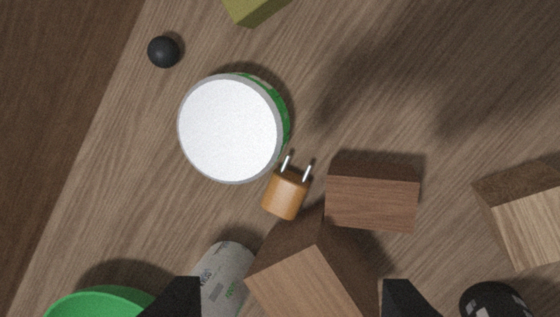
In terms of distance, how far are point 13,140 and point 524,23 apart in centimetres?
156.1

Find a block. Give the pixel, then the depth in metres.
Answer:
(312,271), 0.236 metres

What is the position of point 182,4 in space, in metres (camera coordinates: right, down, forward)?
(-0.077, -0.123, 0.289)

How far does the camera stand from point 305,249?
0.234 metres

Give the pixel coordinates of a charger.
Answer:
(285,191)

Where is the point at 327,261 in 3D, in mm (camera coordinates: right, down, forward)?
(31, 66, 234)

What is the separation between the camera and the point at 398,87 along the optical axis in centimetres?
27.0

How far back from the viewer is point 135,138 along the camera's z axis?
1.083 feet

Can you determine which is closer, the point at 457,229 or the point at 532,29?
the point at 532,29

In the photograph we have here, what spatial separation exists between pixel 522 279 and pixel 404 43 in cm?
20.7

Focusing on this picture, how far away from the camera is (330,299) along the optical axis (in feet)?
0.784

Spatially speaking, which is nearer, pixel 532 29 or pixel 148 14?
pixel 532 29

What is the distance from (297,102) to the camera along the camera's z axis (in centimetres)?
28.9

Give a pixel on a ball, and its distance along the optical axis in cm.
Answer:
(163, 51), 27.8 cm

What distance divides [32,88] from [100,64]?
293 mm

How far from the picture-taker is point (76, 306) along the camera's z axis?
0.367 meters

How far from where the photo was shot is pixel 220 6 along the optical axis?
11.14 inches

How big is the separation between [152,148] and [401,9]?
0.770 ft

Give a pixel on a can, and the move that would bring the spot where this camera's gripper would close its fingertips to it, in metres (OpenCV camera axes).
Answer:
(224, 279), offset (-0.047, 0.039, 0.147)

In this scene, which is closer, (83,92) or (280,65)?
(280,65)

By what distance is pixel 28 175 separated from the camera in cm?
134.6
